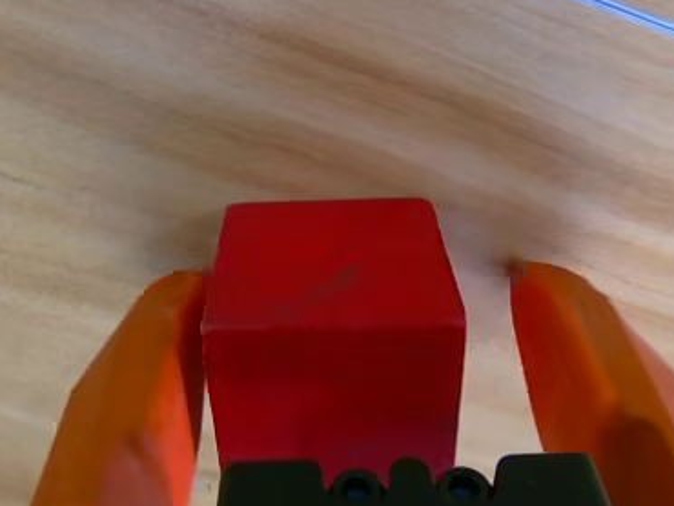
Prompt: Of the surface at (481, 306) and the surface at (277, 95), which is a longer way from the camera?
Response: The surface at (481, 306).

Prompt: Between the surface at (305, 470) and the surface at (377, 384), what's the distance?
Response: 32 millimetres.

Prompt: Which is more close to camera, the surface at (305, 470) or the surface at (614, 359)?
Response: The surface at (305, 470).

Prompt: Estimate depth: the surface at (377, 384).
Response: 109 millimetres.

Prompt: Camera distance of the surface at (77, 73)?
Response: 125 millimetres.

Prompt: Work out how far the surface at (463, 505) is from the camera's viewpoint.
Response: 75 millimetres.

